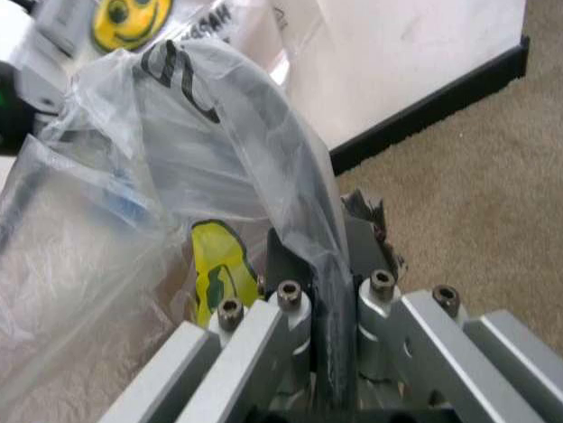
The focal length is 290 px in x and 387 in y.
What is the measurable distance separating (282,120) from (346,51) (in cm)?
40.5

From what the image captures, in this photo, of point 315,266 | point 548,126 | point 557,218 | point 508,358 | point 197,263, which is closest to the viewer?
point 508,358

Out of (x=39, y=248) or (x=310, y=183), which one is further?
(x=39, y=248)

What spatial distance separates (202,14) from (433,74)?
0.385 meters

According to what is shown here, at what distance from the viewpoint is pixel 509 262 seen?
1.300 ft

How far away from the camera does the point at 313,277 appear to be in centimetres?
10.0

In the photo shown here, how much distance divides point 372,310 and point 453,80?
545 millimetres

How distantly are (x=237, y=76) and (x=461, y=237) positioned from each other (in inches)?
17.37

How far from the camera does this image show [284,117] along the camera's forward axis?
10.5 cm

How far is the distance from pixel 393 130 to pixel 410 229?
15.2cm

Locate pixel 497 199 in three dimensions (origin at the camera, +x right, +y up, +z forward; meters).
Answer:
(0.327, 0.014, 0.441)

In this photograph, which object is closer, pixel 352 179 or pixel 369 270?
pixel 369 270

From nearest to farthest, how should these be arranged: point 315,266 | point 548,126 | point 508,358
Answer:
point 508,358
point 315,266
point 548,126

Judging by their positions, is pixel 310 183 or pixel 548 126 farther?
pixel 548 126

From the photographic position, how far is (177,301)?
0.519 ft

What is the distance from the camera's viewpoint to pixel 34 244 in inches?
6.14

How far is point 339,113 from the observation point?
521 millimetres

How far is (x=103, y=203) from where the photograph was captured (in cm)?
15.4

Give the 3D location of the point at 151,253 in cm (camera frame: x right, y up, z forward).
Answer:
(-7.1, -1.7, 15.7)

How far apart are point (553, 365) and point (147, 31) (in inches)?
17.58

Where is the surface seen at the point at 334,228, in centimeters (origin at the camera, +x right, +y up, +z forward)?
(1.8, -0.4, 10.1)

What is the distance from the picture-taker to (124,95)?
0.146m

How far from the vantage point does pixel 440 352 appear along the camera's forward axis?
0.065 meters
